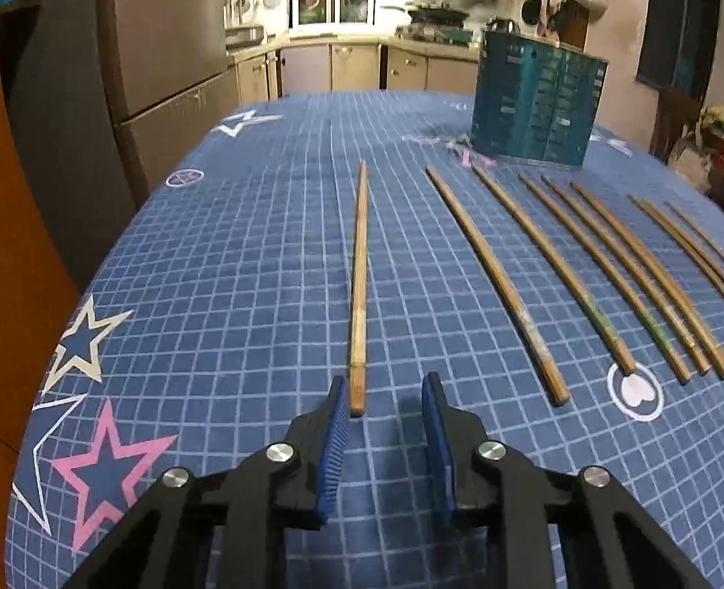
### What distance separates the surface at (235, 431) from the camera? Give it in m.
Roughly 0.123 m

### So how far away from us is the surface at (380, 220) in this picture? Give it in m.
Roughly 0.229 m

### Is it the case that the surface at (162, 126) is closer to the camera than the surface at (513, 414)?
No

